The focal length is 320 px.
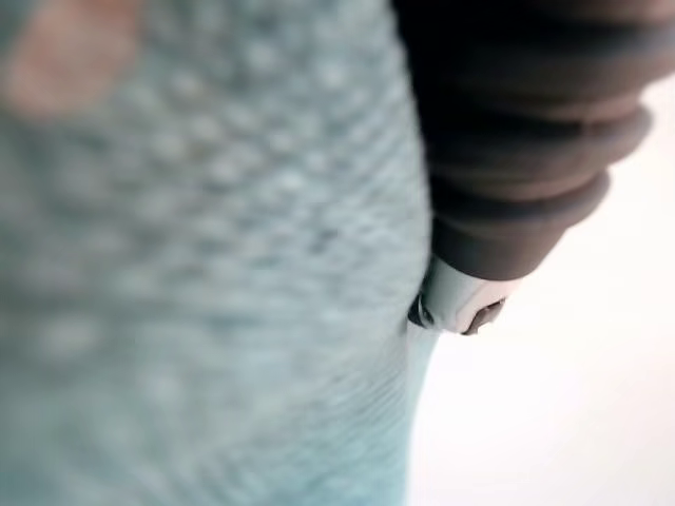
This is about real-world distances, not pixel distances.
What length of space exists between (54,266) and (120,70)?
77 mm

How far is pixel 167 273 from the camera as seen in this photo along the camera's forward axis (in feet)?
0.197

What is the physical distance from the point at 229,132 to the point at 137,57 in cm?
3.1

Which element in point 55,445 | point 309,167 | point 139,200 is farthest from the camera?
point 139,200

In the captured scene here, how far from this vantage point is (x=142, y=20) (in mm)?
95

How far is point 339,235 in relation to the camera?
0.104 meters

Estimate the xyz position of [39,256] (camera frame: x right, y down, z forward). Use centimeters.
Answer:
(-4.6, -0.1, 4.7)

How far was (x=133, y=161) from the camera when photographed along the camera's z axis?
0.066m

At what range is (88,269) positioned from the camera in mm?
51

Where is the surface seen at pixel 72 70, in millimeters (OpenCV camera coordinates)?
(-47, -33, 55)

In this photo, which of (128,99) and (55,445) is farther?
(128,99)

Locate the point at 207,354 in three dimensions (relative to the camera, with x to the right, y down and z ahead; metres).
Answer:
(-0.049, 0.033, 0.113)

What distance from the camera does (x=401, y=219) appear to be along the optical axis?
11.6 centimetres

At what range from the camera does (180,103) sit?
0.339ft

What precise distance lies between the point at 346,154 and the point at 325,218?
17mm

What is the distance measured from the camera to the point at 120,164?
0.055 meters

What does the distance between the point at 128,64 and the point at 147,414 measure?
3.87 inches

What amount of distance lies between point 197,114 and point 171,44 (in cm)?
2.0

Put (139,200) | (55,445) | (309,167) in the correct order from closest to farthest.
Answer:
(55,445) → (309,167) → (139,200)

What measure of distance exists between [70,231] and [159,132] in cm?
6.6

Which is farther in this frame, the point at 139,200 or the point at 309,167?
the point at 139,200

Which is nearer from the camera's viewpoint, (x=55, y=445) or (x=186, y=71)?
(x=55, y=445)

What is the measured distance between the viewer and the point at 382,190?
9.6cm
